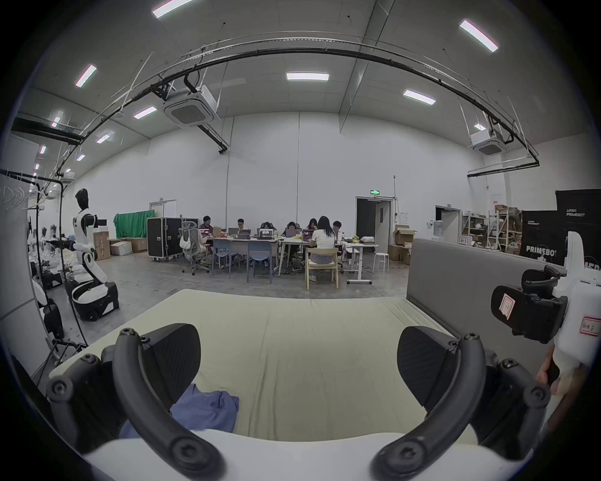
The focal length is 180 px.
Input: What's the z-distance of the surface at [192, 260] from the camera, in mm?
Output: 3362
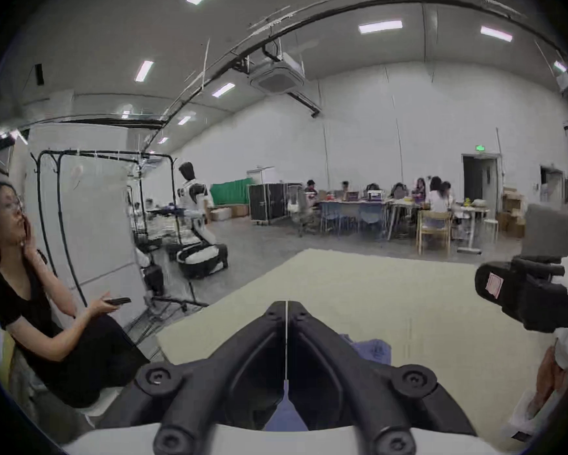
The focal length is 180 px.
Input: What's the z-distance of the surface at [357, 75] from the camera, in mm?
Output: 4708
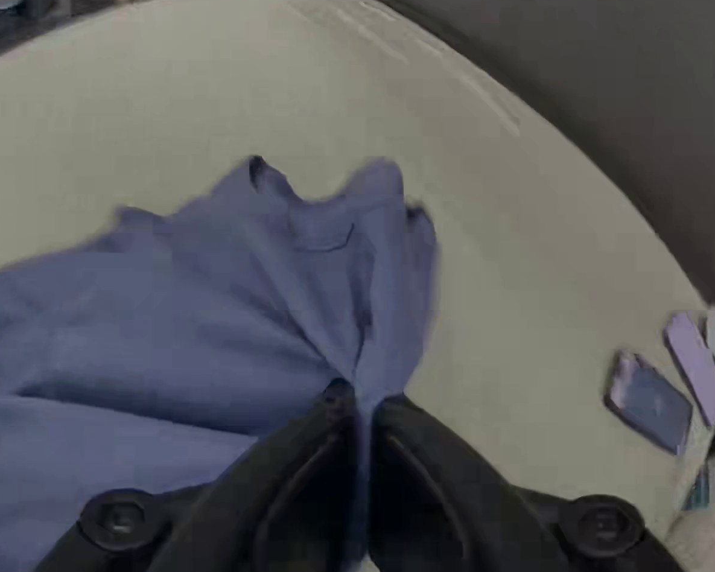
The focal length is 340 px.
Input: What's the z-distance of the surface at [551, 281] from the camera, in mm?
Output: 345
